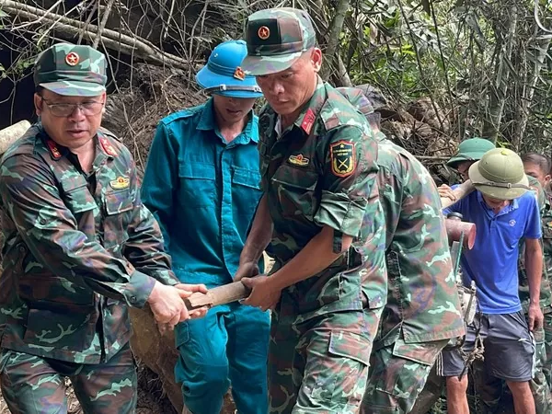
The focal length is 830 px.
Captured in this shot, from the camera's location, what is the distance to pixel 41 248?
312 centimetres

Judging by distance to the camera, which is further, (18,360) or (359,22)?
(359,22)

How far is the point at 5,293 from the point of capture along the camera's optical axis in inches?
130

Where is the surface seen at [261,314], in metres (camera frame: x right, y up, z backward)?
(-0.07, -0.53, -4.07)

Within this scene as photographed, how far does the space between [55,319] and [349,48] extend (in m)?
4.14

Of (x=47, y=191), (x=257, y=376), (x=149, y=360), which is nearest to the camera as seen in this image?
(x=47, y=191)

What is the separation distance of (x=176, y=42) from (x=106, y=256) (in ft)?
12.7

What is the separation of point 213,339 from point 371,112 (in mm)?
1295

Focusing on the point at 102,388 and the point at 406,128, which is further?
the point at 406,128

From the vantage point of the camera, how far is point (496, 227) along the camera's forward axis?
16.5ft

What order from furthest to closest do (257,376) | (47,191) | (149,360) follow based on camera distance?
(149,360) > (257,376) > (47,191)

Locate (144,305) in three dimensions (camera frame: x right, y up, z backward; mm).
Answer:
(-510, -385, -3246)

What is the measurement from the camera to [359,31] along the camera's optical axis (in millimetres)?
6683

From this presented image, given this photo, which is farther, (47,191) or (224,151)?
(224,151)

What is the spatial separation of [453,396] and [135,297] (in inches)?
98.3

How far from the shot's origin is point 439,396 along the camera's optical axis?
5.42m

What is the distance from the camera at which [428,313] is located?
133 inches

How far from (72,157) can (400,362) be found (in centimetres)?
154

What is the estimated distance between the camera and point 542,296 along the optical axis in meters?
5.54

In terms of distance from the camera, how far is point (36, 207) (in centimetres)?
310

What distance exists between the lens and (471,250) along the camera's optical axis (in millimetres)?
5115

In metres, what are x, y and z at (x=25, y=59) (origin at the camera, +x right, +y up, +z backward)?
(-1.74, 1.03, -5.82)

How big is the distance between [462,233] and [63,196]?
1.96 metres
